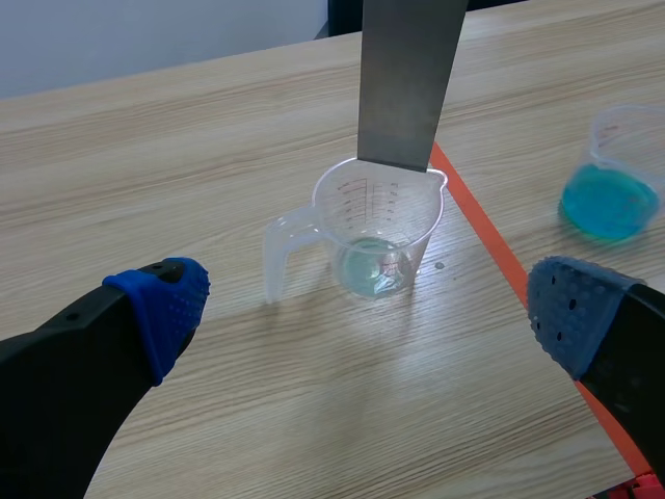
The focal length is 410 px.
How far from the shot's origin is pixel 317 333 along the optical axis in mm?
327

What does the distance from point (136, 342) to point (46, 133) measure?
1.701ft

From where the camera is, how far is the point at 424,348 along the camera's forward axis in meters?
0.318

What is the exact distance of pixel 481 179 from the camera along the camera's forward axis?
1.378 feet

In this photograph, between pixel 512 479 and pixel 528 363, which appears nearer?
pixel 512 479

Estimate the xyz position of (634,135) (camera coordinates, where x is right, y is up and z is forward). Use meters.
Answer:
(0.268, 0.110, 0.362)

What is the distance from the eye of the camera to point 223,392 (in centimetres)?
30.2

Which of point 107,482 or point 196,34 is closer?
point 107,482

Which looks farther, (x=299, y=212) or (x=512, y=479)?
(x=299, y=212)

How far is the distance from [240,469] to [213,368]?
7.6 centimetres

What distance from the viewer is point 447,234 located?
38.0 centimetres

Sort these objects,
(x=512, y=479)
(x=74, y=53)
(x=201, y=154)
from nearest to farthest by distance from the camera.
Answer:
(x=512, y=479)
(x=201, y=154)
(x=74, y=53)

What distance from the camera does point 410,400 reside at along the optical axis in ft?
0.971

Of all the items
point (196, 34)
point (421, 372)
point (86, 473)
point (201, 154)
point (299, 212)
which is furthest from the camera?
point (196, 34)

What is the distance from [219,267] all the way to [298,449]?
0.169 meters

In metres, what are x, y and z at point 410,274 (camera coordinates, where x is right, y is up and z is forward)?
(0.062, -0.014, 0.336)

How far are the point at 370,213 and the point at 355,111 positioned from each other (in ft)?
0.609

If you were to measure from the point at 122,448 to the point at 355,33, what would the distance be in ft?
1.906

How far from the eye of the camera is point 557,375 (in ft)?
0.995

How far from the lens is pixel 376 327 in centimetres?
32.9

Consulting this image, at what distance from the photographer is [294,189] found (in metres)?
0.417

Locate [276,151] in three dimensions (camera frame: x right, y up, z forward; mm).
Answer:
(-65, 118, 450)

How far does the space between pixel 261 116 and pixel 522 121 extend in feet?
1.001
